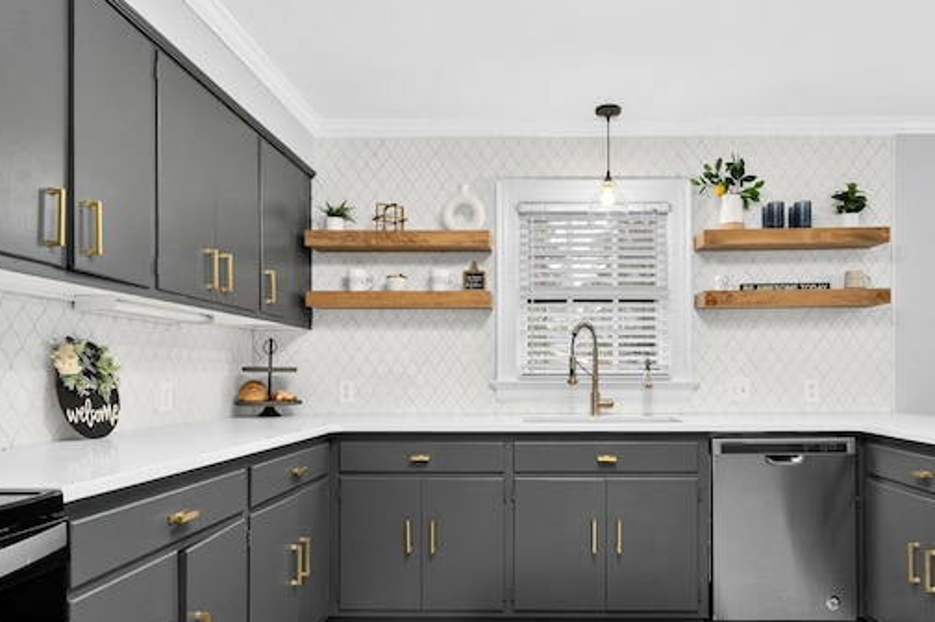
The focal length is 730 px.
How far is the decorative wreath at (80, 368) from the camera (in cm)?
235.7
